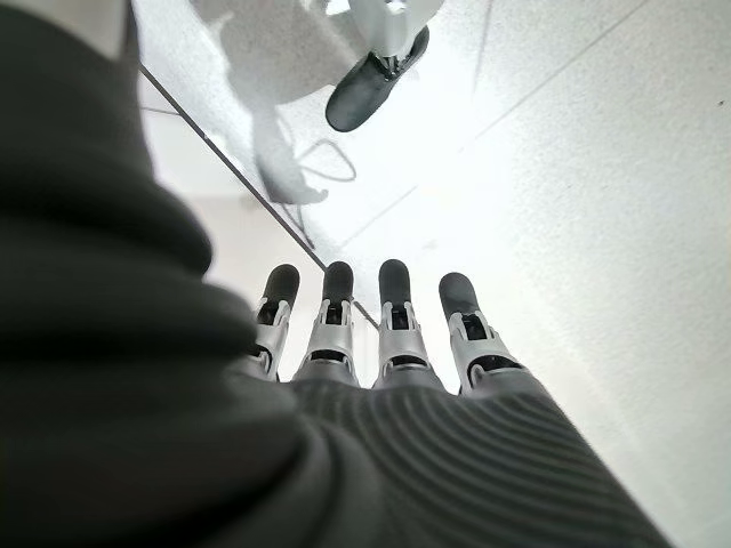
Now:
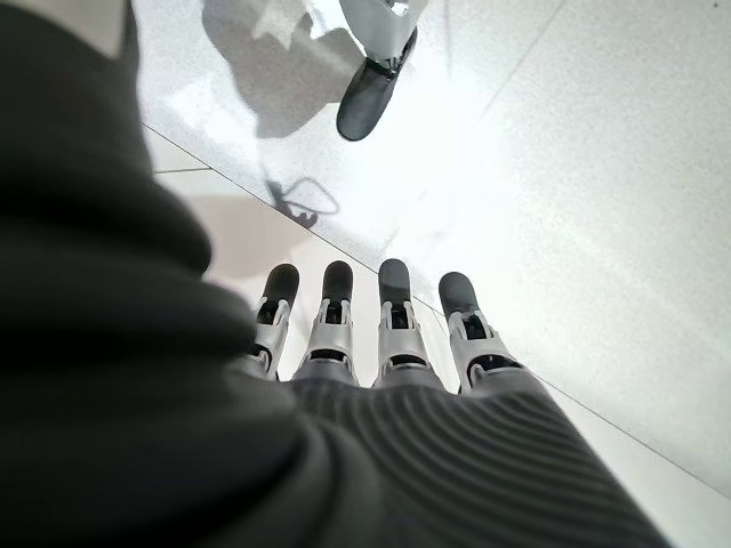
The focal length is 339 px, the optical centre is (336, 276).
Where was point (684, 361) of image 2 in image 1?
[593, 431]
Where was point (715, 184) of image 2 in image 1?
[670, 275]
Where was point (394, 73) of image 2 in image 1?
[394, 75]
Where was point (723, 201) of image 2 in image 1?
[673, 294]
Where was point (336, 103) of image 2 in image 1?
[332, 87]
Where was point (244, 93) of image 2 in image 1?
[240, 48]
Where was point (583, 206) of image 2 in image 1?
[540, 260]
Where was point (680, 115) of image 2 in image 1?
[656, 200]
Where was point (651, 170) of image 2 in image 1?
[613, 245]
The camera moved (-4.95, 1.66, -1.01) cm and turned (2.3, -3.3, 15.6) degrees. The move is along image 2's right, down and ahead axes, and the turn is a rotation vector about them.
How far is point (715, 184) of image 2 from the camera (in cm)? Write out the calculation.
In image 1: (670, 275)
Lens distortion: too large to triangulate
Depth ≈ 52.3 cm
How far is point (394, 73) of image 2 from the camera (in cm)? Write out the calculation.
In image 1: (394, 75)
Lens distortion: small
With the camera's turn undone = (394, 75) rotated by (-2.3, 3.3, -15.6) degrees = (359, 81)
Disparity in x = 359 - 394 = -35 px
Pixels from centre = 359 - 336 = 23 px
Depth = (focal length · move right - pixels from centre · move ahead) / disparity = (339 · (-4.95) - 23 · (-1.01)) / (-35) = (-1678.05 - (-23.23)) / (-35) = -1654.82 / (-35) = 47.3 cm
